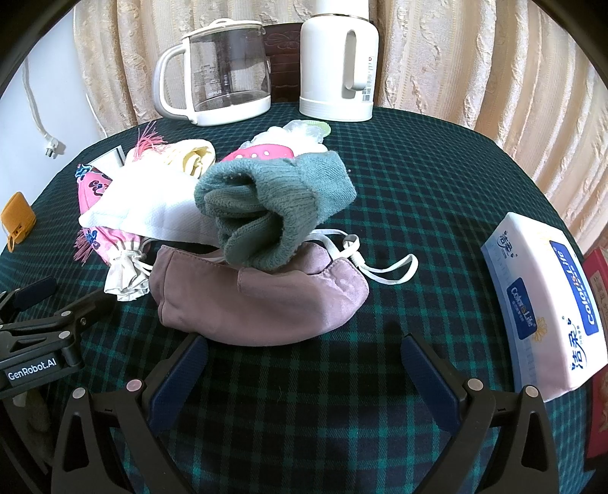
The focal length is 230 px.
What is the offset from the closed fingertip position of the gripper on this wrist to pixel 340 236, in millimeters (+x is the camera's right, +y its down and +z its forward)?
(22, -57, 27)

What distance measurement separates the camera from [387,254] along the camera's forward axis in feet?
0.487

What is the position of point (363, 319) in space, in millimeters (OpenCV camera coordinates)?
(31, 28, 121)

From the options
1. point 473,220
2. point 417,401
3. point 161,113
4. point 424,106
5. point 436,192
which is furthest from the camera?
point 424,106

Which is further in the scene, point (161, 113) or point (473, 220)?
point (161, 113)

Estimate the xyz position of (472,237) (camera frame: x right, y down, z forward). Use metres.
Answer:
(0.142, -0.025, 0.161)

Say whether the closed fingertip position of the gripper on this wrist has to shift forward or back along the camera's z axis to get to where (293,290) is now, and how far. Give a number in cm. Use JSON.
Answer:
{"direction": "back", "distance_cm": 2.1}

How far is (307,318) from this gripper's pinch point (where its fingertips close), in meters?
0.024

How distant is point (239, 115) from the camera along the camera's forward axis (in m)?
0.304

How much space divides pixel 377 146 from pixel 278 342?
0.830 feet

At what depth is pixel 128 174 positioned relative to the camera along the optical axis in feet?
0.351

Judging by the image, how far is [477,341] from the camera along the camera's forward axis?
10.9 cm

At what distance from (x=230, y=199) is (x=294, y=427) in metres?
0.105

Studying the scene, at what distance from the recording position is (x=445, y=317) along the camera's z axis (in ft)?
0.393

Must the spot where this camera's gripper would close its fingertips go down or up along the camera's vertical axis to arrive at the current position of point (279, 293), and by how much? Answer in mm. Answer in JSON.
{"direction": "up", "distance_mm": 24}

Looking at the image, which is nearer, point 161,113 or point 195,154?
point 195,154

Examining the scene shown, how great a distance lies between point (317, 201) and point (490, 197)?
0.778 feet

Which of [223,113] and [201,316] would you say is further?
[223,113]

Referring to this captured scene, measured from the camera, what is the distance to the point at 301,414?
92mm

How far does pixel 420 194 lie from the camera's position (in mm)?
192

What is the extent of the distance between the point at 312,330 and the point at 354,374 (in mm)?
31

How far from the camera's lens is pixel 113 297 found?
0.400 ft

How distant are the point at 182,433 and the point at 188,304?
6.7 centimetres

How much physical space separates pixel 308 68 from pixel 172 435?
429 millimetres

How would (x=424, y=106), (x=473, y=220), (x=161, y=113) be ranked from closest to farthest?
1. (x=473, y=220)
2. (x=161, y=113)
3. (x=424, y=106)

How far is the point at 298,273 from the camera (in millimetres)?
114

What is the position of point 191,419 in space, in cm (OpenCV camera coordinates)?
(-5.6, 7.4, 8.7)
